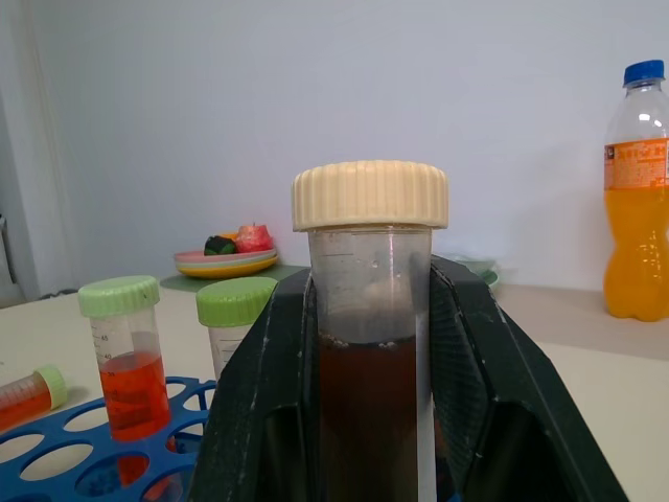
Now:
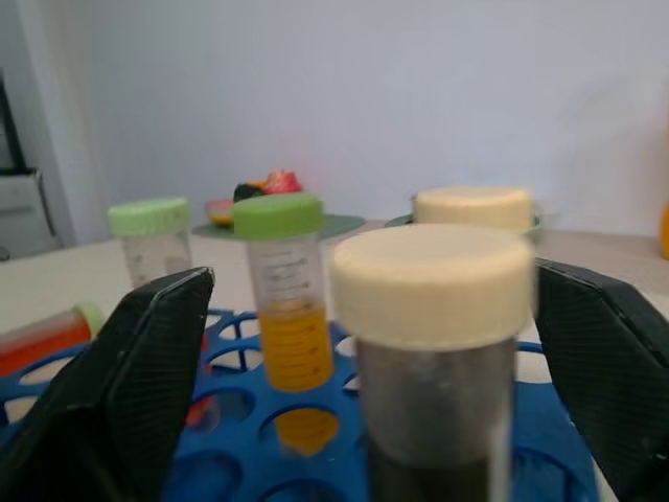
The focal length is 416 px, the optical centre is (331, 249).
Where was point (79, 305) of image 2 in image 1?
[40, 370]
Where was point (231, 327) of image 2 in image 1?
[195, 397]
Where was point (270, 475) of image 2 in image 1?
out of view
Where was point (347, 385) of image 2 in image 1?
hidden
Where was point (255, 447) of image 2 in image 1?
out of view
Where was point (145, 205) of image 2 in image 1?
[115, 286]
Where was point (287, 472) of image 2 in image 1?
out of view
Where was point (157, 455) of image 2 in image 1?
on the gripper
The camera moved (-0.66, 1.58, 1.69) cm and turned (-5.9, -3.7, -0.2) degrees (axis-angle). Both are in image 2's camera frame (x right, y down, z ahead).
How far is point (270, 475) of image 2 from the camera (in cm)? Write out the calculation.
Same point in image 1: out of view, so can't triangulate
Estimated depth ≈ 11.6 cm
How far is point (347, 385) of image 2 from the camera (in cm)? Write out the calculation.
Same point in image 1: hidden, so can't triangulate
Estimated depth ≈ 16.3 cm
